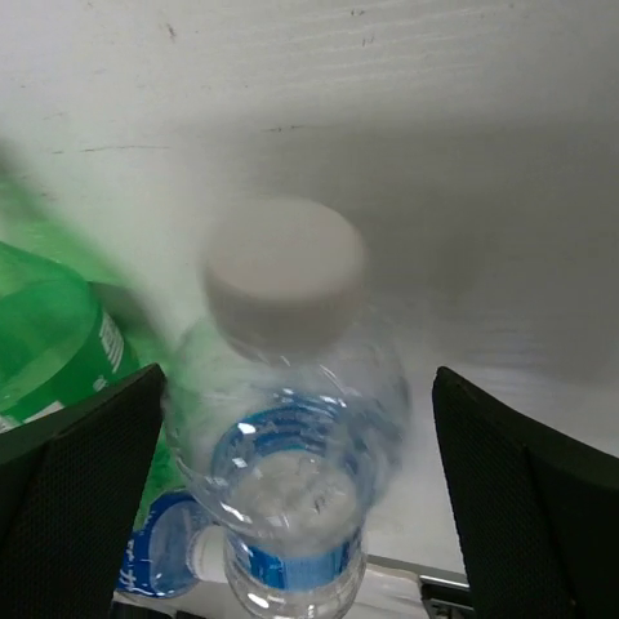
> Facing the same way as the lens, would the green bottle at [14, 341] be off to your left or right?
left
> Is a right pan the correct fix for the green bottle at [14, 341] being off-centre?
no
